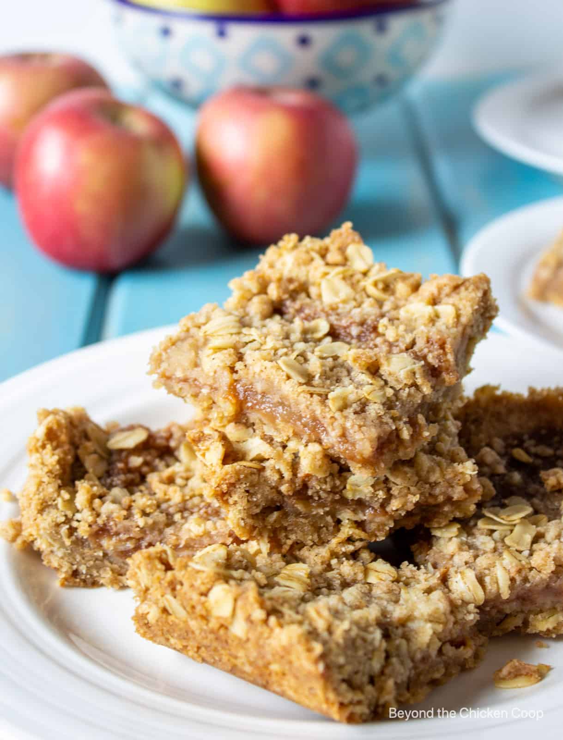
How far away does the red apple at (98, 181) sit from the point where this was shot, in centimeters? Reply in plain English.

The estimated depth of the red apple at (98, 181) from the camera is 56.7 centimeters.

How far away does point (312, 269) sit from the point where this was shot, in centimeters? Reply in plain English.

The estimated depth of point (312, 269) from the camera is 43.1 centimeters.

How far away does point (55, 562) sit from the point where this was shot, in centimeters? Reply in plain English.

The estimated depth of point (55, 562) from the camera is 41.0 centimeters.

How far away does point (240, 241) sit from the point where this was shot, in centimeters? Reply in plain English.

The estimated depth of point (240, 241) from the camera is 61.7 centimeters.

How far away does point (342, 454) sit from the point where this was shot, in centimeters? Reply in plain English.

The estimated depth of point (342, 454) from the camera is 38.6 centimeters.

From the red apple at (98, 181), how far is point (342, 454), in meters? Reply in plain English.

The distance from the red apple at (98, 181) to point (342, 454) is 0.225 meters.

